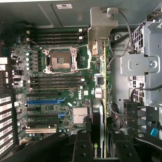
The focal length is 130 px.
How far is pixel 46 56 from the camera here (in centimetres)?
38.3

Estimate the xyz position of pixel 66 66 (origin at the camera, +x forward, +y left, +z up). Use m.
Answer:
(0.382, 0.039, 0.041)

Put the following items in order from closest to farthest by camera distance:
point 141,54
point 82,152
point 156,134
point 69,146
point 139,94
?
point 82,152
point 69,146
point 156,134
point 141,54
point 139,94

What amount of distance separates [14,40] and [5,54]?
4.7 centimetres

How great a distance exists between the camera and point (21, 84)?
388 millimetres

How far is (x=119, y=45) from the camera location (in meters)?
0.388

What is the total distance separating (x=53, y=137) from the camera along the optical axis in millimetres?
96

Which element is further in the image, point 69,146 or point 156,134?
point 156,134

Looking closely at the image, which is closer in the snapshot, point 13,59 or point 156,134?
point 156,134

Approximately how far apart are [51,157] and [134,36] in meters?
0.356

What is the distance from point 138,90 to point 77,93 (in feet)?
0.544

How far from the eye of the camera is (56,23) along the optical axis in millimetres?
356

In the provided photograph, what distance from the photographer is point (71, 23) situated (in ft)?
1.181

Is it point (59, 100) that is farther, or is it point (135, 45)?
point (59, 100)

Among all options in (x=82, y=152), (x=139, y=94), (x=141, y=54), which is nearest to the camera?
(x=82, y=152)

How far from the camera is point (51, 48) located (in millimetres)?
386

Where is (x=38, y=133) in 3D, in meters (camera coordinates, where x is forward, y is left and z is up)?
(0.388, 0.121, -0.152)

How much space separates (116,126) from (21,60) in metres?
0.333

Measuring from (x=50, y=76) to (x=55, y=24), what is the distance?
0.141 metres

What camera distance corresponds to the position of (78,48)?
1.246ft

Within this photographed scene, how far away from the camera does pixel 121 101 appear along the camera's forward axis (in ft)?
1.273

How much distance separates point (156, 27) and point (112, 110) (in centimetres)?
22.8

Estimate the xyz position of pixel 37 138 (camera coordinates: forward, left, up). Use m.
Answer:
(0.393, 0.128, -0.169)
